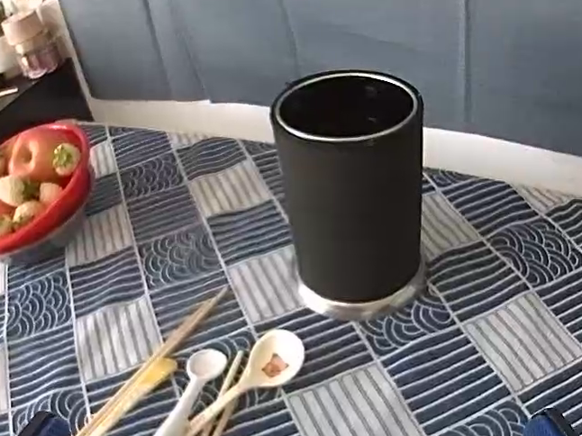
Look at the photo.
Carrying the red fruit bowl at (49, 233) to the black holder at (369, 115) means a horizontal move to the right in the frame.
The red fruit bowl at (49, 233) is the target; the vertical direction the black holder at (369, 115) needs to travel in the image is down.
